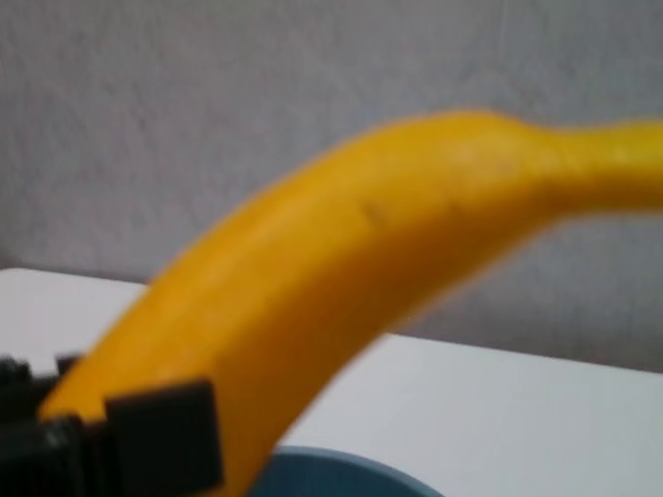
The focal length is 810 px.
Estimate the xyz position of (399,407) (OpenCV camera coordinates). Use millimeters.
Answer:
(45, 106, 539)

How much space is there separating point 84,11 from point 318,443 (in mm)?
402

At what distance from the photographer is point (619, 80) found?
50.1 centimetres

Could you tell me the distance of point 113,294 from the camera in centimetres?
76.1

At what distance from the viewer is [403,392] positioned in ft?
1.825

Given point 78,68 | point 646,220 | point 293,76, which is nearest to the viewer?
point 646,220

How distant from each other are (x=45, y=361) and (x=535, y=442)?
0.387 m

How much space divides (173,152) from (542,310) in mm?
332

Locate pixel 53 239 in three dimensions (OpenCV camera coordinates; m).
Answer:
(-0.274, -0.009, 0.819)

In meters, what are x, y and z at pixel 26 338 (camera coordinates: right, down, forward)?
(-0.257, 0.077, 0.699)

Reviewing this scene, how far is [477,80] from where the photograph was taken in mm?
544

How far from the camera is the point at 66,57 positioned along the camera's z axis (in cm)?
70.6

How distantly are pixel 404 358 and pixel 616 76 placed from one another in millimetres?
241

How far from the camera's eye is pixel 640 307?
563 millimetres

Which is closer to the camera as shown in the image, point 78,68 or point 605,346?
point 605,346

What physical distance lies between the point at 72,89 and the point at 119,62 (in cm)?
6.4

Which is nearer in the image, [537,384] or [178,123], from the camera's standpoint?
[537,384]

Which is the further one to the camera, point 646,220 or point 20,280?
point 20,280

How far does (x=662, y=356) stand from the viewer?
0.572 metres

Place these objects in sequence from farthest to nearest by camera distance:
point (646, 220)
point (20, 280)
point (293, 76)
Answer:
point (20, 280) > point (293, 76) > point (646, 220)

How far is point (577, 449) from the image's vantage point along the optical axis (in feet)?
1.564

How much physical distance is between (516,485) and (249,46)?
0.366 m

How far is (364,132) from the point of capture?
604 millimetres
